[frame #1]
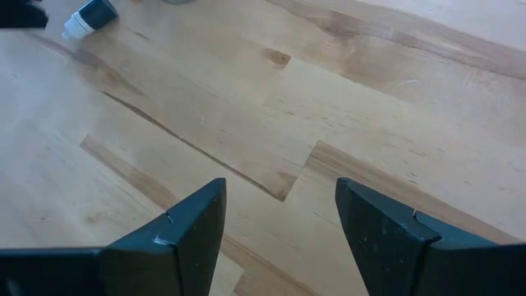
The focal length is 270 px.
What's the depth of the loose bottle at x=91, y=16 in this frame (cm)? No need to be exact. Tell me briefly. Approximately 22 centimetres.
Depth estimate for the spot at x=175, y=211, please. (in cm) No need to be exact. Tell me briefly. Estimated at 8 centimetres.
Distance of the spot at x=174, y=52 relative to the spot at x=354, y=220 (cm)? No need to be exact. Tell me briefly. Straight line: 18 centimetres.
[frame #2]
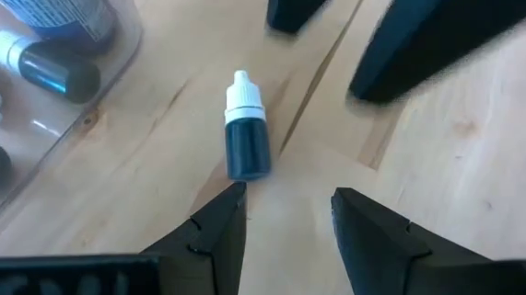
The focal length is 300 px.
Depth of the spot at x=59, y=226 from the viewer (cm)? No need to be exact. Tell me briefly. 13 centimetres from the camera.
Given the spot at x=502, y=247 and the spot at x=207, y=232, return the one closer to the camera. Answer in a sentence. The spot at x=207, y=232 is closer to the camera.
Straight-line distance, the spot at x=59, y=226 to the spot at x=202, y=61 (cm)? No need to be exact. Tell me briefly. roughly 11 centimetres
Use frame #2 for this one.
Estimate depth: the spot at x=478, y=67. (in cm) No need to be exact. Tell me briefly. Close to 17 centimetres.
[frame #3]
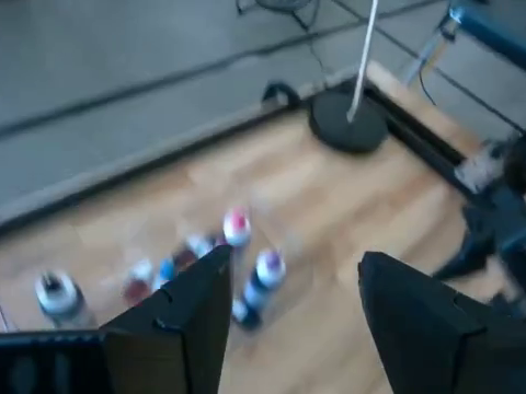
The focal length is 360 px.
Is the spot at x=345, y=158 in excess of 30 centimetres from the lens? Yes.
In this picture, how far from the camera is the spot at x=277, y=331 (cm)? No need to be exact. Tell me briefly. Close to 48 centimetres.
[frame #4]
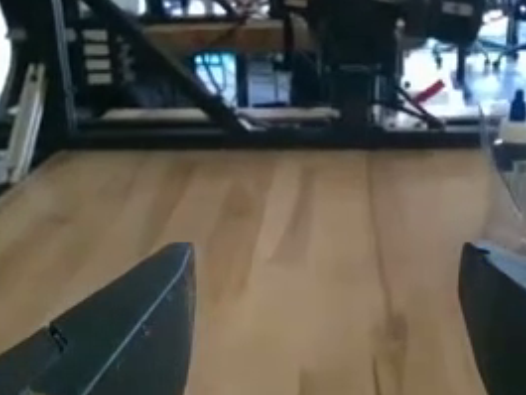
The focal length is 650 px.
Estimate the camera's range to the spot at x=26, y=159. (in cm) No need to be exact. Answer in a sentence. I'd estimate 71 centimetres.
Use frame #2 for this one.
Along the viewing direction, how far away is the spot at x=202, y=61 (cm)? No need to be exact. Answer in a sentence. It's 16 centimetres away.
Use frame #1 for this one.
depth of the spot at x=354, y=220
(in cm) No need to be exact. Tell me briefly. Looks like 9 centimetres.
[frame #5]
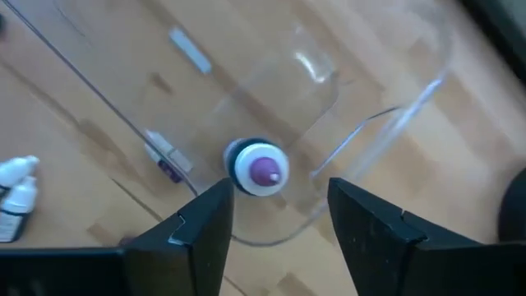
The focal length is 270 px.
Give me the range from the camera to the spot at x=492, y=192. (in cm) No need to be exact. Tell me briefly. Looks like 29 centimetres.
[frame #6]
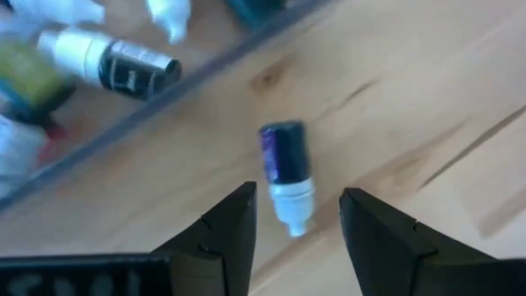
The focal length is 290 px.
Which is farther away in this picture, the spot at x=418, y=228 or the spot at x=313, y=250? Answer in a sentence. I think the spot at x=313, y=250.
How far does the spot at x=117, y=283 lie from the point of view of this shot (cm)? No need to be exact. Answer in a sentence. It's about 4 centimetres away.
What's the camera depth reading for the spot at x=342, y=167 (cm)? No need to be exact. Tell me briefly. Close to 14 centimetres.
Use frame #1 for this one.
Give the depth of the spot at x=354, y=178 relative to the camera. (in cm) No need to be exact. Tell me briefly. Estimated at 16 centimetres.
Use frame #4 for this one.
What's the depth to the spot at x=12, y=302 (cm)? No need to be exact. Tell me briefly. Approximately 47 centimetres.
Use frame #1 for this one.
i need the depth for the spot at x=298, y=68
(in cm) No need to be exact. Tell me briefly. Maybe 18 centimetres.
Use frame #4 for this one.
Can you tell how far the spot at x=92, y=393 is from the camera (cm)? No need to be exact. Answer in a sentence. It's 6 centimetres away.
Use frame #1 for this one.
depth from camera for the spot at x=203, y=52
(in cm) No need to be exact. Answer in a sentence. Its depth is about 20 centimetres.
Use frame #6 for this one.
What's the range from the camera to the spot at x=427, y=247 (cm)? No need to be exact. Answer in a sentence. It's roughly 6 centimetres from the lens.
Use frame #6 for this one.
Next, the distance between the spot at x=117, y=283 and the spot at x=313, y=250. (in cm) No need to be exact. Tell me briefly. Roughly 12 centimetres.
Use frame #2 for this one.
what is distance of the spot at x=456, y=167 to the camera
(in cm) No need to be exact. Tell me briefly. Looks like 15 centimetres.
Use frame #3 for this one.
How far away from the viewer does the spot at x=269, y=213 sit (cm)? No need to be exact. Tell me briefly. 61 centimetres from the camera.
